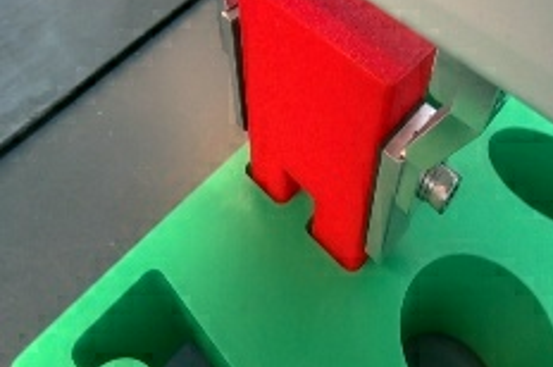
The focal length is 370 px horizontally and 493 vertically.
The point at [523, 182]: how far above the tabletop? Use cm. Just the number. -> 2.0
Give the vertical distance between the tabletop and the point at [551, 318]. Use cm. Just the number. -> 4.8
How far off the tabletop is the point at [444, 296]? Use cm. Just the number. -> 2.4
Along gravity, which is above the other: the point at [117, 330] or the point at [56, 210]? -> point at [117, 330]
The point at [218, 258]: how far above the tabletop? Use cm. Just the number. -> 5.0
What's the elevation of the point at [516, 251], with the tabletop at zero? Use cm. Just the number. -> 4.7
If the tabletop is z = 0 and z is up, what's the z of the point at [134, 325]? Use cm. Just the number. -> 3.9
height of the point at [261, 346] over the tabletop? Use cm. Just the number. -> 5.0
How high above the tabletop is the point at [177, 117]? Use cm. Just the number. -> 0.0
